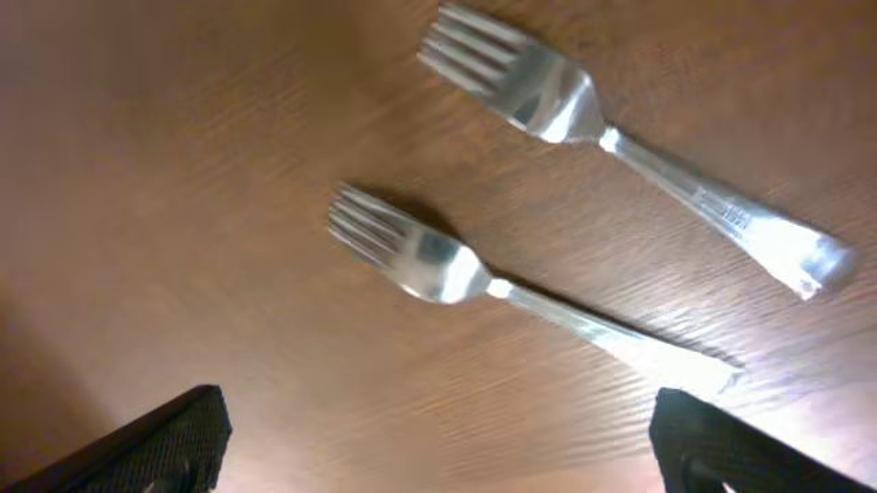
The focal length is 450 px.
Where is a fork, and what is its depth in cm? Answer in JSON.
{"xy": [525, 81], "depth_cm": 15.1}
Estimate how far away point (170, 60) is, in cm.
16.4
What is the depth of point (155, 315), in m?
0.196
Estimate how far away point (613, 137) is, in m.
0.162
